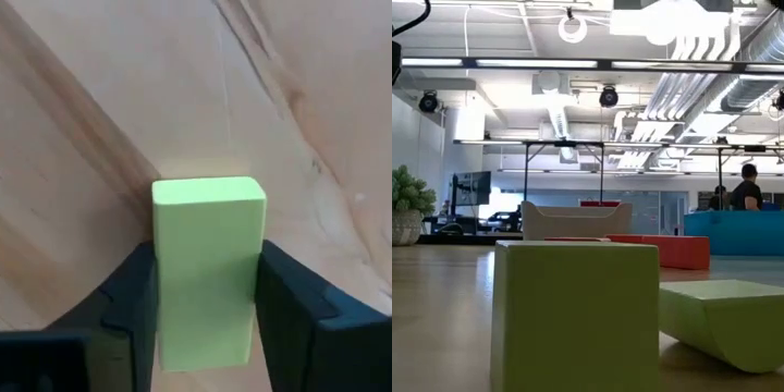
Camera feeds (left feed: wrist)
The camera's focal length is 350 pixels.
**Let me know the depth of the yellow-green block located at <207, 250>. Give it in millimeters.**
94 mm

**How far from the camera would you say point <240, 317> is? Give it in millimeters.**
102 mm

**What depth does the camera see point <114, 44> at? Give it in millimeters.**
83 mm

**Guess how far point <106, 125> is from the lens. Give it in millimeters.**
91 mm

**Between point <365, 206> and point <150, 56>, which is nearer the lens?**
Point <150, 56>

